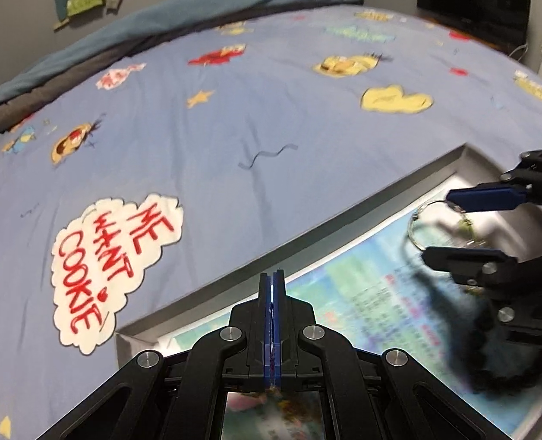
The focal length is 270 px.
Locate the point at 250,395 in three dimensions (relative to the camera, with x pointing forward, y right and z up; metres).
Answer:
(0.126, -0.011, -0.098)

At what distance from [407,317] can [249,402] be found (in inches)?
4.14

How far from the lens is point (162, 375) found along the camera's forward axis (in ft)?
0.210

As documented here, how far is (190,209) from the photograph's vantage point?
0.218m

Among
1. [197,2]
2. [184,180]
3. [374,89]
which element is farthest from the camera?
[197,2]

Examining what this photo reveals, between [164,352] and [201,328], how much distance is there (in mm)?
31

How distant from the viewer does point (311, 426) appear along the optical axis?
111 millimetres

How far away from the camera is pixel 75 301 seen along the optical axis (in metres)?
0.170

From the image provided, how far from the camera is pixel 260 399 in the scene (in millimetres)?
124

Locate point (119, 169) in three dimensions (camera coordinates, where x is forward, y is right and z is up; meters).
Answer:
(0.274, -0.179, 0.059)

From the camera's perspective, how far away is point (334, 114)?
277 millimetres

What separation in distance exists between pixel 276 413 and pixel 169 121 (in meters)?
0.349

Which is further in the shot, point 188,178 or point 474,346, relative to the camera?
point 188,178

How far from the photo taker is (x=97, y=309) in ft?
0.543

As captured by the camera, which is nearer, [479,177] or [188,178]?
[479,177]

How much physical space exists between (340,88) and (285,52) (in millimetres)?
200

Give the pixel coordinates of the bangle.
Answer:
(410, 228)

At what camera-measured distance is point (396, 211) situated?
0.583ft
